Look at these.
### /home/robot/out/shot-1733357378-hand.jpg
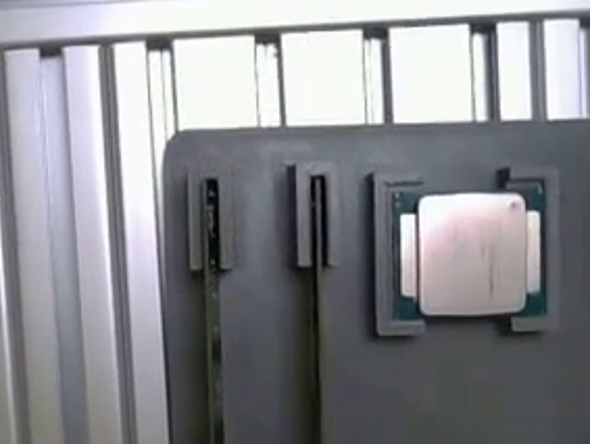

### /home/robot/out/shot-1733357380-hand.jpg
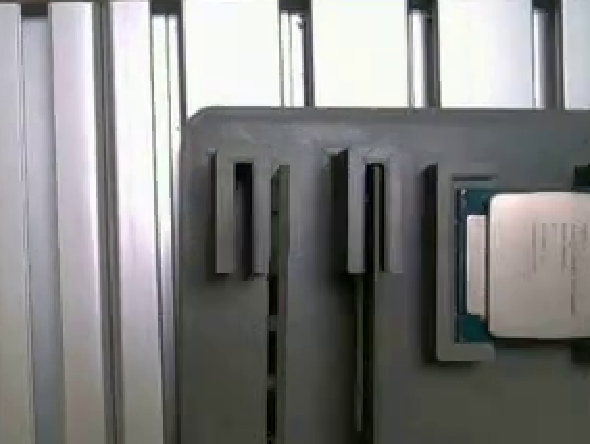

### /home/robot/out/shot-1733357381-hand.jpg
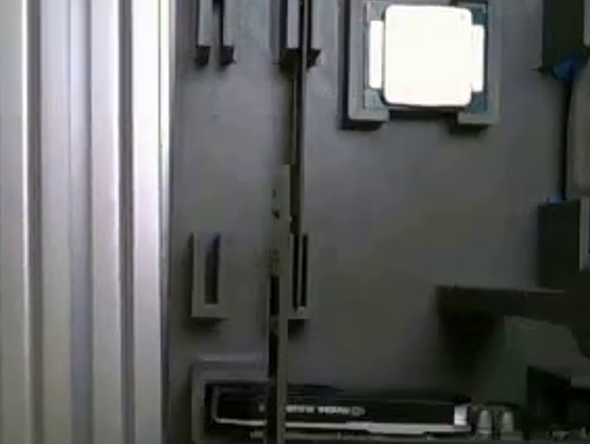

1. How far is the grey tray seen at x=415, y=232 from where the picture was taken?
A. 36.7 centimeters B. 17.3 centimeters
A
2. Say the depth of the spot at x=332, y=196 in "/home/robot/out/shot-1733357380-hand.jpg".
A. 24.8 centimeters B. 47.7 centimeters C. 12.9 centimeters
A
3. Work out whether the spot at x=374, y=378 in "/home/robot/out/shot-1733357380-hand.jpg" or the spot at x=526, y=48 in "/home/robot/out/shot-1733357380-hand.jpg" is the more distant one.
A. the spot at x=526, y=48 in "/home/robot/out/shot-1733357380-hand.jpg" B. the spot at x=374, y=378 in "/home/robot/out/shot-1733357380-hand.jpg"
A
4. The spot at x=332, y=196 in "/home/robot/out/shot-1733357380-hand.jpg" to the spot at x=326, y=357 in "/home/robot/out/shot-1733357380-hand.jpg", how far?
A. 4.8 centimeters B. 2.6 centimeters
A
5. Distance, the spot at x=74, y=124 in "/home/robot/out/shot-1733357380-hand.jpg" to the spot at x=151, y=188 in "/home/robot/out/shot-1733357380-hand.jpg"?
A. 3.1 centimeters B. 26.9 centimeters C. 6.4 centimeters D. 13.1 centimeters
A
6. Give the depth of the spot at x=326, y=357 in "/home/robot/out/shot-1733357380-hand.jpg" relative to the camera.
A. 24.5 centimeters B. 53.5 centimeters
A
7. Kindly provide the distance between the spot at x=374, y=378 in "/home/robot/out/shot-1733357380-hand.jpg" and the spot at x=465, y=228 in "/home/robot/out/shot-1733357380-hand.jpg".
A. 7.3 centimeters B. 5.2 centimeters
B
